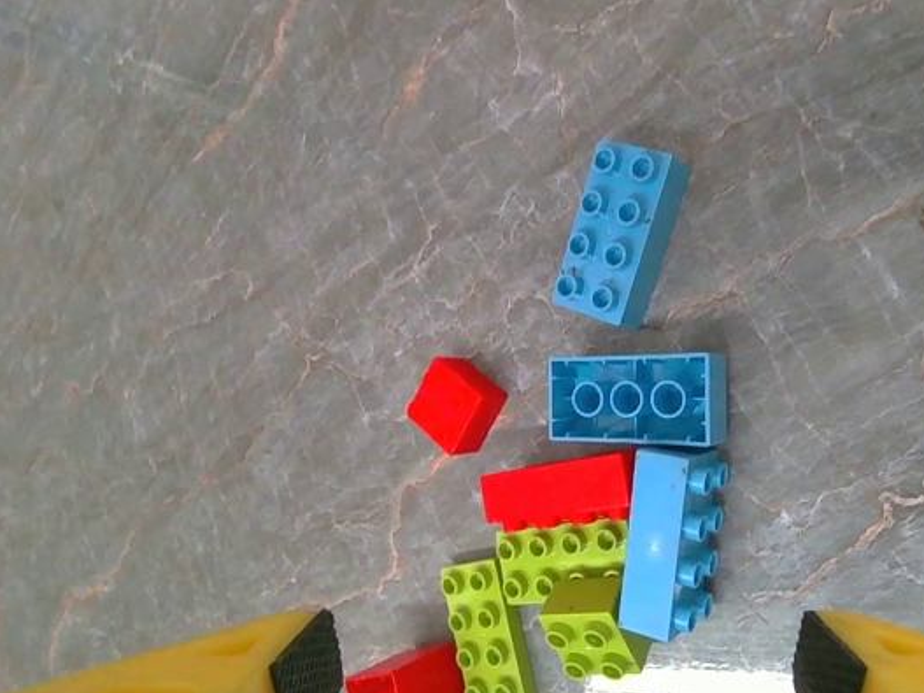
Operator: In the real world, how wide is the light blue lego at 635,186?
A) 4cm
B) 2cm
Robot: A
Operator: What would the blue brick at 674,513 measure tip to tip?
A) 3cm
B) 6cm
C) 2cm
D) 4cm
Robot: B
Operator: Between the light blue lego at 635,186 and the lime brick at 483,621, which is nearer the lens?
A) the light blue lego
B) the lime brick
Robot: A
